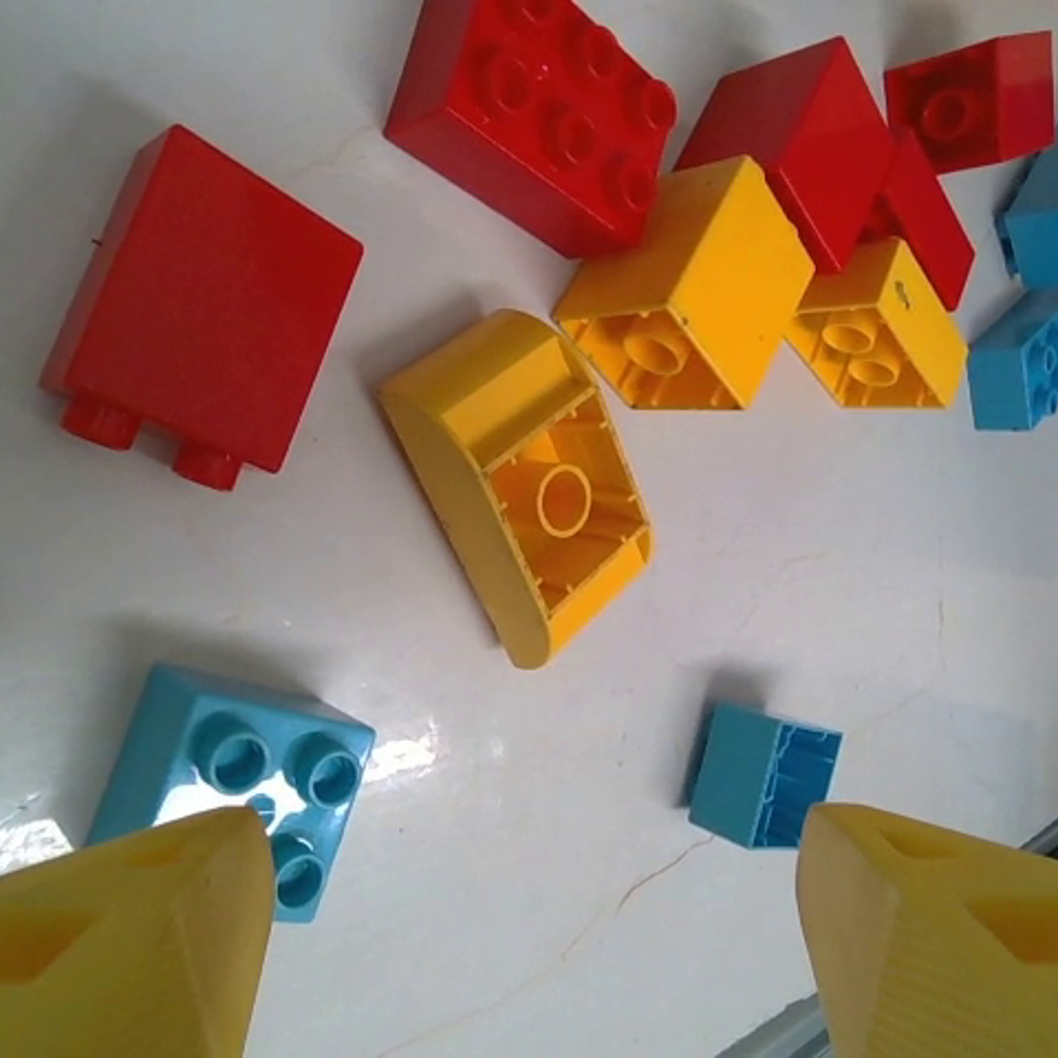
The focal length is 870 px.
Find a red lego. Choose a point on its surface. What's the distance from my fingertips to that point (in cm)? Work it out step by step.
Where the fingertips would meet: at (533, 850), depth ≈ 9.4 cm
Red lego: at (206, 307), depth ≈ 11.9 cm
Forward = object depth − fingertip depth = 11.9 − 9.4 = 2.5 cm
Right of the fingertips ≈ -4.5 cm
Down from the fingertips ≈ -6.5 cm
Total distance = √(forward² + right² + down²) = √(2.5² + (-4.5)² + (-6.5)²) = 8.3 cm
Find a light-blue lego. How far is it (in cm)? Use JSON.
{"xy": [212, 743], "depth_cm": 12.0}
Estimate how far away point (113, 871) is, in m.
0.076
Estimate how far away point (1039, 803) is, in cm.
40.5
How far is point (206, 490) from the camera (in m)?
0.136
